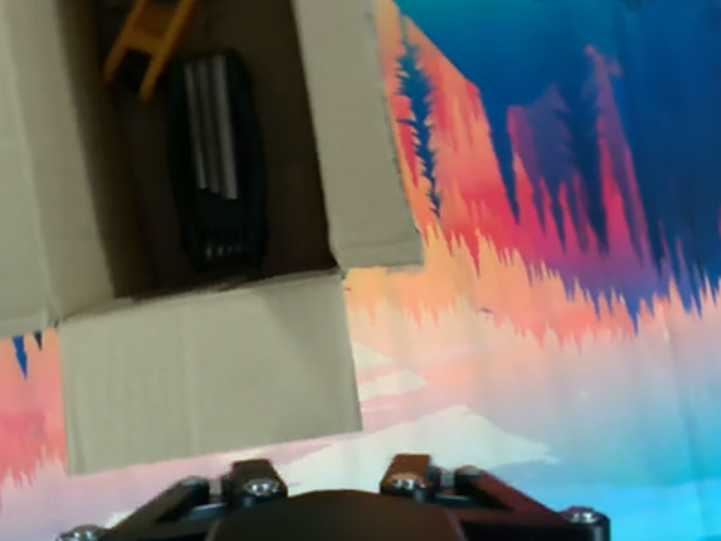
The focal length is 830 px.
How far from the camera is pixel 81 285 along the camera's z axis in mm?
326

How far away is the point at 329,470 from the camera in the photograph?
0.449m

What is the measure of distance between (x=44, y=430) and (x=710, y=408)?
359 millimetres

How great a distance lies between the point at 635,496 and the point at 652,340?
0.085 meters

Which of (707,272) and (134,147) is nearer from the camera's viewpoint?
(134,147)

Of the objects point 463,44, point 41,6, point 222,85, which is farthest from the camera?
point 463,44

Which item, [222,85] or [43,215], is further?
[222,85]

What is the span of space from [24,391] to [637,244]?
13.29 inches

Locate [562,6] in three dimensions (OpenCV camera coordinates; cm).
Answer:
(10.8, -14.2, 44.7)

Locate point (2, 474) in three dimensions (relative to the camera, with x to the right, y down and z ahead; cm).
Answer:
(-19.0, 10.8, 43.8)

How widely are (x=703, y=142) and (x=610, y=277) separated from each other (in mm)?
89

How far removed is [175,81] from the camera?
16.44 inches

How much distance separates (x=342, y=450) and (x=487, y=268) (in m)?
0.126

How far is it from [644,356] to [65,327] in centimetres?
30.6

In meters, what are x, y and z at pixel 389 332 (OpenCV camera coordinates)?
(0.016, 0.034, 0.448)

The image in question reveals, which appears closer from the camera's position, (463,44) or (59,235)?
(59,235)

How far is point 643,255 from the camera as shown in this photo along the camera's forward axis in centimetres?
45.3

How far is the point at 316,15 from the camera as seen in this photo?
0.283 meters

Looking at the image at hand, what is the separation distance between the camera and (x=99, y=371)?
29.3 cm

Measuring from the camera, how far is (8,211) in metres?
0.291

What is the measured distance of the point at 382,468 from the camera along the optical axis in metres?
0.450

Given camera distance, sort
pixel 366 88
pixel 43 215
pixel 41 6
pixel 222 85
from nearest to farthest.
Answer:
pixel 366 88, pixel 43 215, pixel 41 6, pixel 222 85

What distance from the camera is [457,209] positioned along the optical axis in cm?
44.8
